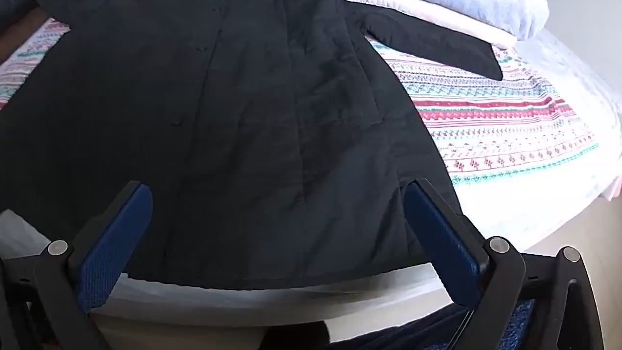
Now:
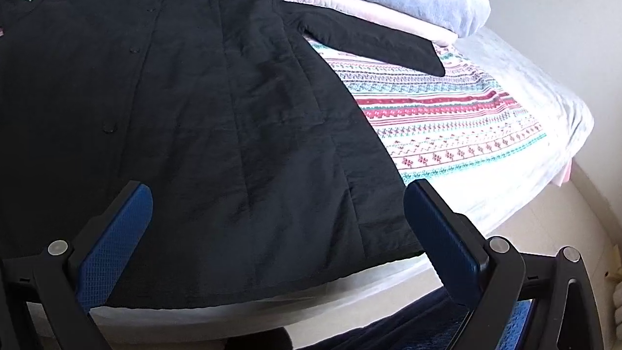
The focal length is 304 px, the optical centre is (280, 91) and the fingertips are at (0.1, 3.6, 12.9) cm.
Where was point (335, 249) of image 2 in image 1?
[381, 244]
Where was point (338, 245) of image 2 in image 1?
[384, 241]
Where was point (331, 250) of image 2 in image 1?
[377, 245]
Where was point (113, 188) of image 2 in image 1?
[180, 178]
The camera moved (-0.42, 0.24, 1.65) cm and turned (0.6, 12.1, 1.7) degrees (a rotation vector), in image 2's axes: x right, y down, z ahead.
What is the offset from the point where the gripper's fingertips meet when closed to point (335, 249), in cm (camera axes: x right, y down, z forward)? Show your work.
In image 1: (381, 244)
Lens distortion: too large to triangulate
Depth by eye ~ 22.5 cm
Right of the camera ~ 4.6 cm
Down from the camera ~ 13.1 cm
Offset = (right, down, depth) - fingertips = (4.6, 13.1, 22.5) - (0.1, 3.6, 12.9) = (4.5, 9.5, 9.6) cm
Is that point where the fingertips would close? no
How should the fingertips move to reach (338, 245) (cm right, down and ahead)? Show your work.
In image 1: (384, 241)
Lens distortion: too large to triangulate
Depth by eye ~ 22.8 cm
Right of the camera ~ 4.9 cm
Down from the camera ~ 12.9 cm
Offset = (right, down, depth) - fingertips = (4.9, 12.9, 22.8) - (0.1, 3.6, 12.9) = (4.8, 9.3, 9.9) cm
Is that point where the fingertips would close? no
